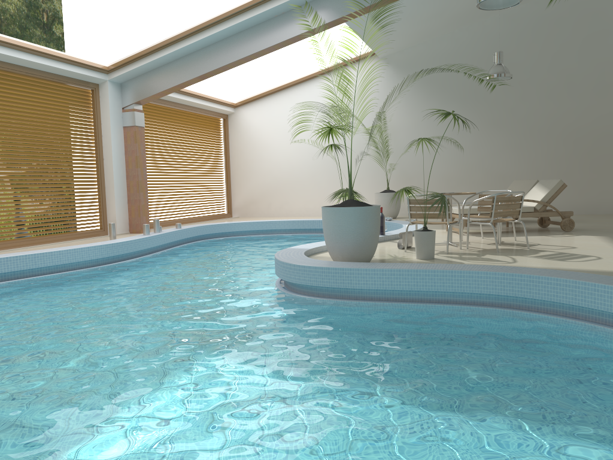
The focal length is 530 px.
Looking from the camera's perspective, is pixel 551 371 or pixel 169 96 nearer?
pixel 551 371

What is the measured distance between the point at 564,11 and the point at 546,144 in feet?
10.0

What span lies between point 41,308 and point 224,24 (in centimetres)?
620

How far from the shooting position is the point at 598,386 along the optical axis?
2.91m

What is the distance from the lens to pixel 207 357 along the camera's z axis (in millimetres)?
3624

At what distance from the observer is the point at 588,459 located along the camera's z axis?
2.17 meters

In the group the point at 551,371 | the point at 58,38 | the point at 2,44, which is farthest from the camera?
the point at 58,38

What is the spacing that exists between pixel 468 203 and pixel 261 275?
5.29m

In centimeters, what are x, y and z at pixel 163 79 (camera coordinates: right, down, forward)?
(-281, -296, 1043)

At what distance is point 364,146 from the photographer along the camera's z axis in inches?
560

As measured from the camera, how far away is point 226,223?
12167 mm

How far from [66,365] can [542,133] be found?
12.1 m

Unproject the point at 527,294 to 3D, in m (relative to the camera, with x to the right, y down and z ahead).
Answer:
(1.89, 0.55, 4.54)

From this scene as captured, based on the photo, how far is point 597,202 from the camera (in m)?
12.5

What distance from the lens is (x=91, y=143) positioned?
10688 mm

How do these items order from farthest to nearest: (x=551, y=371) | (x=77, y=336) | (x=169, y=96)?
(x=169, y=96), (x=77, y=336), (x=551, y=371)

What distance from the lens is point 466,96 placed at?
43.5ft

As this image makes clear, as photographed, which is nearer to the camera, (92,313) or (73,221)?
(92,313)

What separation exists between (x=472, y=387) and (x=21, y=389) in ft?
8.56

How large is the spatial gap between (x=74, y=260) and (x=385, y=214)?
297 inches

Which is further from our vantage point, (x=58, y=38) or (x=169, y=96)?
(x=58, y=38)

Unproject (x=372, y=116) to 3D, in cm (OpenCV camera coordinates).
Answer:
(174, -301, 1409)

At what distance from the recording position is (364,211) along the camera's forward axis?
565 centimetres
